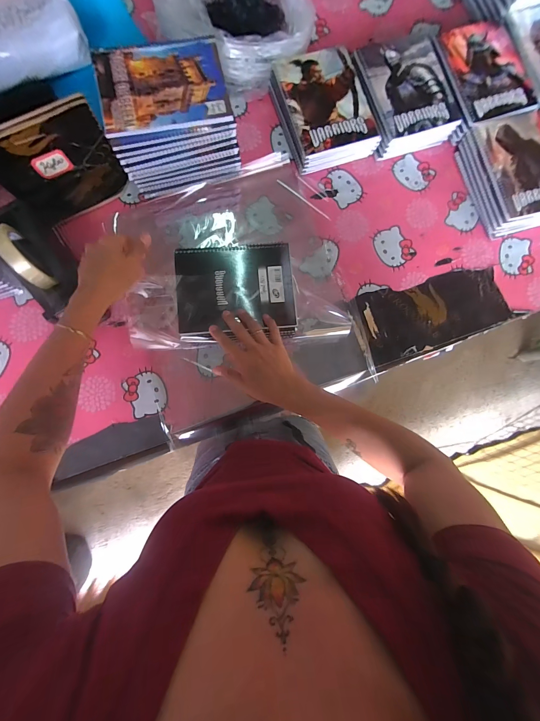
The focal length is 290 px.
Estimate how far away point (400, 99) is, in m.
0.56
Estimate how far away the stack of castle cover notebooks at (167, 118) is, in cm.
52.0
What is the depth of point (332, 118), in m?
0.55
